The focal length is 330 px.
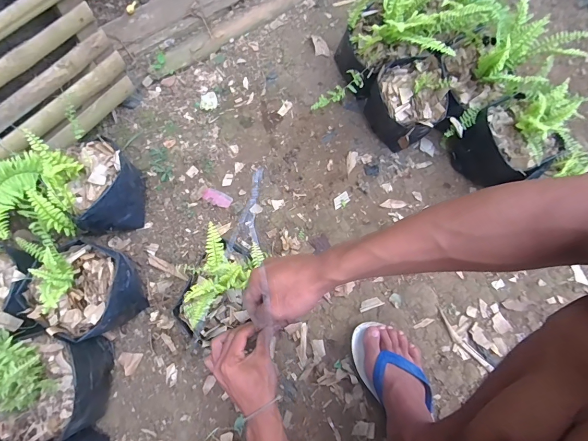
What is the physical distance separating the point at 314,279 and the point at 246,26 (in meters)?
0.735

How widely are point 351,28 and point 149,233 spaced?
60.1 cm

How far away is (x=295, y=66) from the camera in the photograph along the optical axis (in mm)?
812

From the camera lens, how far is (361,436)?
59.5 centimetres

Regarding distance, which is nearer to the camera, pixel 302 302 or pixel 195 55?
pixel 302 302

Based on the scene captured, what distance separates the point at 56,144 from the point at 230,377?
535 millimetres

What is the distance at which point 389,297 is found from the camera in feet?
2.139

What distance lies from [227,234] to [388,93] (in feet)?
1.435

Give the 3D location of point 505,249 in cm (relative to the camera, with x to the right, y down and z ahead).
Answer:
(18.1, 2.5, 29.1)

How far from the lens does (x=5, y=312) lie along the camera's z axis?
1.626 ft

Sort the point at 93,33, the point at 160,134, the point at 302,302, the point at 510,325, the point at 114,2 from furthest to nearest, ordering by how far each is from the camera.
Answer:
the point at 114,2 → the point at 160,134 → the point at 510,325 → the point at 93,33 → the point at 302,302

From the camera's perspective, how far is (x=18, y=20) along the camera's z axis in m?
0.473

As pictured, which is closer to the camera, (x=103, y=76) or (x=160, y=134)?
(x=103, y=76)

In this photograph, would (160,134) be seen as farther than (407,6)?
Yes

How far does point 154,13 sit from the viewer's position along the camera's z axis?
30.95 inches

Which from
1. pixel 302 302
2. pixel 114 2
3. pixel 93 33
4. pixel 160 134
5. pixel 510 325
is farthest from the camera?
pixel 114 2

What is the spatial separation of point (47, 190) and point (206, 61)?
489 millimetres

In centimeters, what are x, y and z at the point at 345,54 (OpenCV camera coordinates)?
(11.3, -36.4, 73.4)

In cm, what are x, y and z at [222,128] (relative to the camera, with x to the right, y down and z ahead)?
(-16.8, -21.5, 77.2)

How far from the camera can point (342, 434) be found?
0.596 metres

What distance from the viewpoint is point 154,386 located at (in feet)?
1.924

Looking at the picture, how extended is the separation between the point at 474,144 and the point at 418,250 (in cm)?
46.3

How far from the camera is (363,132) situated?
784 mm
